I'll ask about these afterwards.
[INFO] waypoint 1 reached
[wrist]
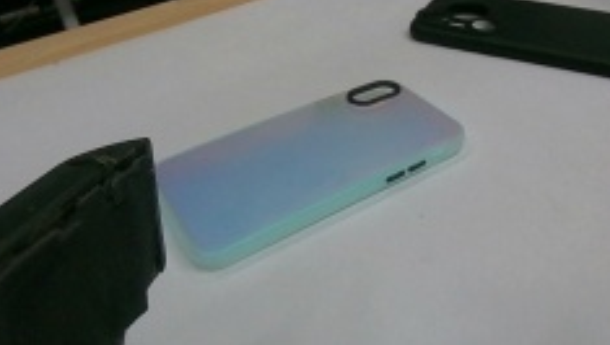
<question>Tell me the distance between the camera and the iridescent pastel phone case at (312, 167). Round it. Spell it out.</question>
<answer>Twenty-seven centimetres.</answer>
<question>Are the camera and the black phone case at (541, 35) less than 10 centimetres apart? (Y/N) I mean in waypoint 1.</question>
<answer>N.</answer>
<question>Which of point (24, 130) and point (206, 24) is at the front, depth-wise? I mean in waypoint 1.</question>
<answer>Point (24, 130).</answer>
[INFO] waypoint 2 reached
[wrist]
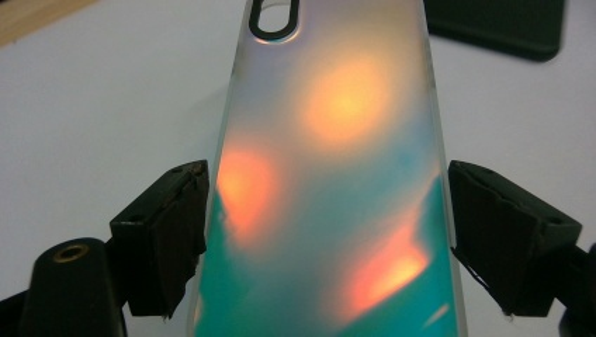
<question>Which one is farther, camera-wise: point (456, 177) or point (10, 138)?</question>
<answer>Point (10, 138).</answer>
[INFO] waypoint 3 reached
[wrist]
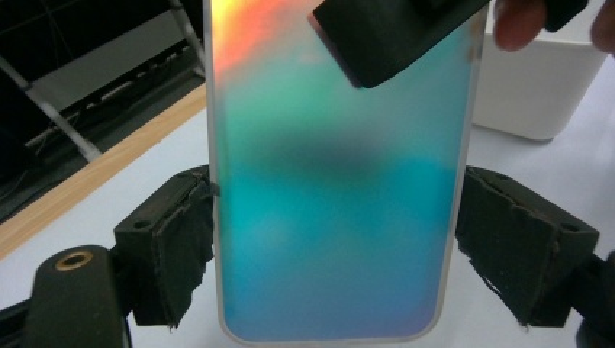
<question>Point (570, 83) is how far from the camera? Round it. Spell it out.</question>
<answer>Twenty-three centimetres.</answer>
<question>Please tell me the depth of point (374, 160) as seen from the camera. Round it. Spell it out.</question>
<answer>Eight centimetres.</answer>
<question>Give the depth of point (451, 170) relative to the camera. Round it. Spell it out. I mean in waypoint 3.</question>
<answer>Nine centimetres.</answer>
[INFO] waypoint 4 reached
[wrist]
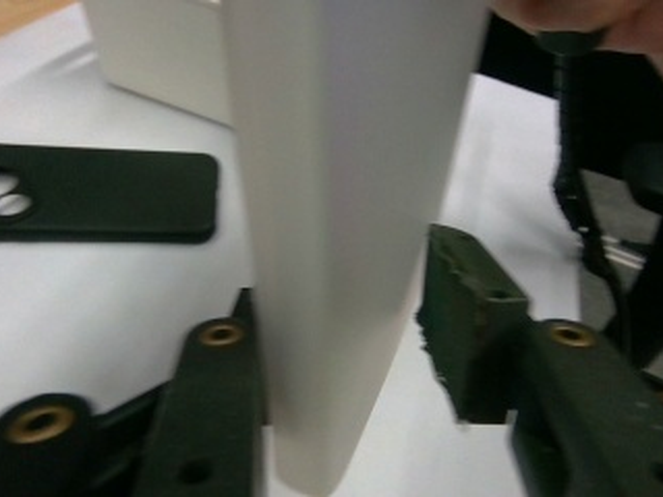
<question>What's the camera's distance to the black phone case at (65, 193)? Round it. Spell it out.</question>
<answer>Twenty-seven centimetres.</answer>
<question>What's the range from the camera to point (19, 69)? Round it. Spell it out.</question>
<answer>Thirty-six centimetres.</answer>
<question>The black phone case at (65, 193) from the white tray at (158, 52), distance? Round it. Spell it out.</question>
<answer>Twelve centimetres.</answer>
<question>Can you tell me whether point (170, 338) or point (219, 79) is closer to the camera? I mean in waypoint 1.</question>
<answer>Point (170, 338).</answer>
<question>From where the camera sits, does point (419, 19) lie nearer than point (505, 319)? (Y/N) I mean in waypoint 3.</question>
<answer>Y.</answer>
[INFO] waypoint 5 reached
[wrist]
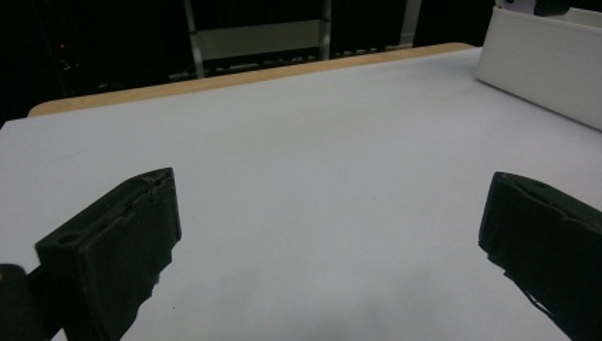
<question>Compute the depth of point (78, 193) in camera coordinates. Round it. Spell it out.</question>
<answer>Twenty-four centimetres.</answer>
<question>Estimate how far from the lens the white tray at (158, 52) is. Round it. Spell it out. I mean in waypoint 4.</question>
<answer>Thirty-two centimetres.</answer>
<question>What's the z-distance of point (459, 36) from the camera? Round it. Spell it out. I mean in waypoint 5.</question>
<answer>One hundred twenty-four centimetres.</answer>
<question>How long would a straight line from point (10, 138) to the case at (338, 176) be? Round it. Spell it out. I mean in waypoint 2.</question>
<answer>Twenty-two centimetres.</answer>
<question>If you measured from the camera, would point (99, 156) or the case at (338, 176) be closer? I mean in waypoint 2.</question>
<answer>The case at (338, 176).</answer>
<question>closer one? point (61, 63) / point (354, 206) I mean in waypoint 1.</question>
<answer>Point (354, 206).</answer>
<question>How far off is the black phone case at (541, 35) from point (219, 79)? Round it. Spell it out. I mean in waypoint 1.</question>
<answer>Twenty-one centimetres.</answer>
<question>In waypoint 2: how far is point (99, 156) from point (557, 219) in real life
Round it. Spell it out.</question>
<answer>Twenty-one centimetres.</answer>
